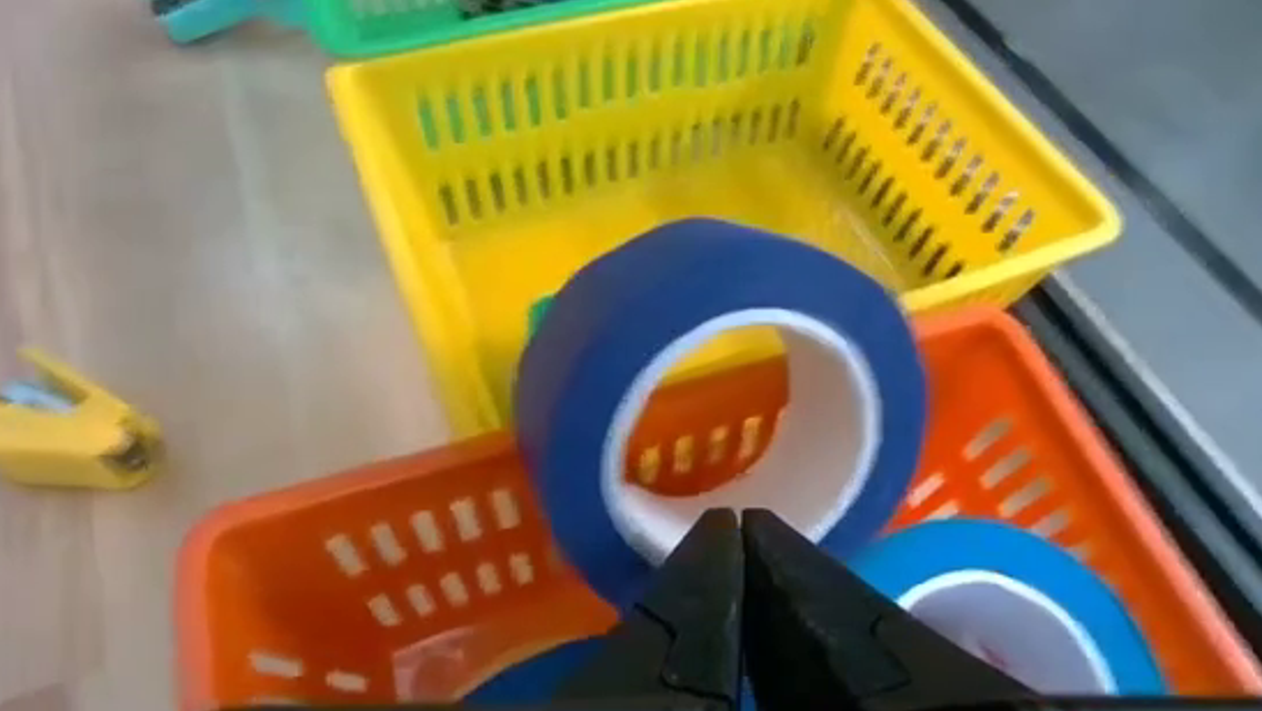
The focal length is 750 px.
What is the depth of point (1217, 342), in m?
1.367
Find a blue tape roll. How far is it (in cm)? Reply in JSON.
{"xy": [718, 388], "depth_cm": 13.8}
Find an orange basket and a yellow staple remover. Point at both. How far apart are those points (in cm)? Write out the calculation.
Orange basket: at (303, 580), depth ≈ 12.6 cm
Yellow staple remover: at (51, 428), depth ≈ 16.6 cm
Gap across the image ≈ 8.1 cm
Depth gap = 16.6 - 12.6 = 4.0 cm
Distance = √(gap across the image² + depth gap²) = √(8.1² + 4.0²) = 9.0 cm
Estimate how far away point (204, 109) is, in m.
0.247
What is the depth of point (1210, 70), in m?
1.812
